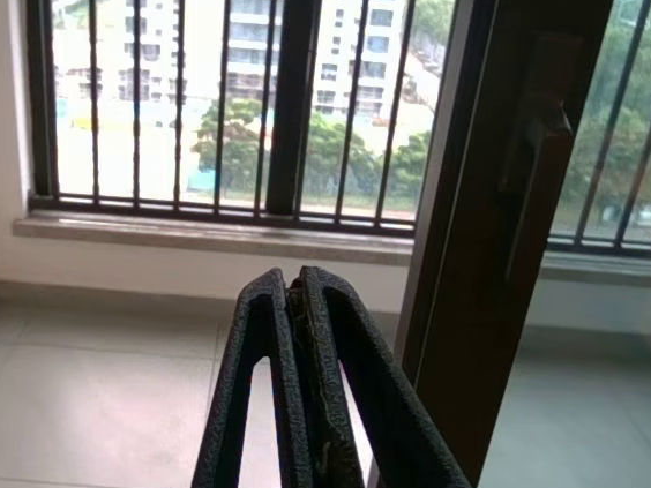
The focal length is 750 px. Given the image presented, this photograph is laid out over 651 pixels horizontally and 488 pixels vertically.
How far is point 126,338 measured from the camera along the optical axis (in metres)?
2.128

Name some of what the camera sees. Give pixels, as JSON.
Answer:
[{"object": "glass balcony door", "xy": [500, 186]}]

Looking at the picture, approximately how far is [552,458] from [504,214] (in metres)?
1.505

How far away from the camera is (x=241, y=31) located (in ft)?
7.031

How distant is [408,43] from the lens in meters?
2.198

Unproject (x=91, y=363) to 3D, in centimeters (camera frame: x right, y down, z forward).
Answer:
(-65.8, 33.4, 200.1)

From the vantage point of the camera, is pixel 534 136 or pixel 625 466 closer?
pixel 534 136

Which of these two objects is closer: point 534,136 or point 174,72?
point 534,136

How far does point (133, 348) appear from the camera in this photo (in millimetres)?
2084

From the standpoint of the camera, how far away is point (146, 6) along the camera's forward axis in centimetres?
209.5

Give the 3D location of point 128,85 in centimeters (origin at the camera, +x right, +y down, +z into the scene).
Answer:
(-58.5, -46.2, 218.1)

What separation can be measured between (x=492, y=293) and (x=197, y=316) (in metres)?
1.747

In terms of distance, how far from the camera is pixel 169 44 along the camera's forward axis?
84.25 inches

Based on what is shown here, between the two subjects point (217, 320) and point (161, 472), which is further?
point (217, 320)

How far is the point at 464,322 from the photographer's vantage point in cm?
64.2

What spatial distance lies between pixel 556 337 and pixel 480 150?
1.991 meters

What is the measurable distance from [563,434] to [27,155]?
171.8 cm

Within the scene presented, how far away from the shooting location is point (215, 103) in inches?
87.34
